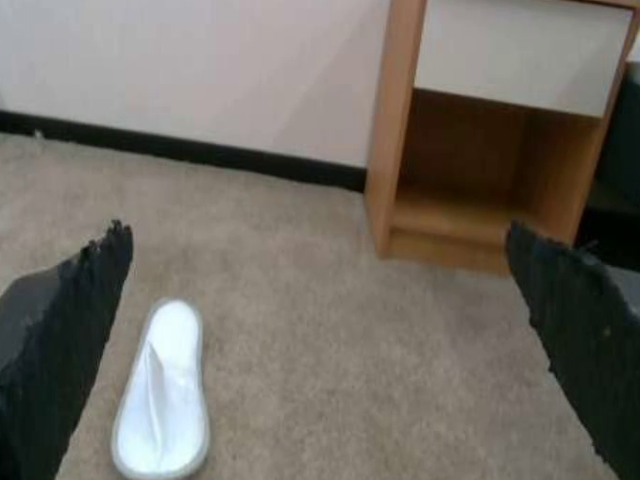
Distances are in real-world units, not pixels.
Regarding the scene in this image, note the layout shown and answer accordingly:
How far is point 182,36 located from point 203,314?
649 mm

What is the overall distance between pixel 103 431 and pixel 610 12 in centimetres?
95.2

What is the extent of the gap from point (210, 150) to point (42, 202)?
1.442 ft

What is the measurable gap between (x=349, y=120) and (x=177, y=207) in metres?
0.486

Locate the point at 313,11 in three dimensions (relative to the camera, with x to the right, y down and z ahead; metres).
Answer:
(-0.017, -0.424, 1.140)

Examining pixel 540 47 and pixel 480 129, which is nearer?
pixel 540 47

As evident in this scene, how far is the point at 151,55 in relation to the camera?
1165mm

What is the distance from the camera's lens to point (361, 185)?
1.281 meters

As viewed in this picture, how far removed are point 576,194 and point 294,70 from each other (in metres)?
0.676

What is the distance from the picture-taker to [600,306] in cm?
9.9

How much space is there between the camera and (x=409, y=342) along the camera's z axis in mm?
785

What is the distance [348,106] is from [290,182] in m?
0.217

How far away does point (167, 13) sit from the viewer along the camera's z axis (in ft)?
3.714

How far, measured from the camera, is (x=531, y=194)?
115.1cm

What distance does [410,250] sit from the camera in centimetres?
100.8

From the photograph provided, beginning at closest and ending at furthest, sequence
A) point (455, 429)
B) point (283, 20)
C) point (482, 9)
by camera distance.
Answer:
point (455, 429), point (482, 9), point (283, 20)

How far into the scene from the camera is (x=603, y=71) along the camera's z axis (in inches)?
34.53

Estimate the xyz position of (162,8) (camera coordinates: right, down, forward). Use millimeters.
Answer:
(-394, -436, 1127)

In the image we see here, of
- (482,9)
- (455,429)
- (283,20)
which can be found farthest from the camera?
(283,20)

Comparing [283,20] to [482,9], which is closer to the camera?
[482,9]

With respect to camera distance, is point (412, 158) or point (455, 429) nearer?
point (455, 429)

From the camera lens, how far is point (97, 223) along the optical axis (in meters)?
0.915

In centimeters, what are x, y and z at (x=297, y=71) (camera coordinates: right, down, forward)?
(-5.8, -32.8, 118.6)
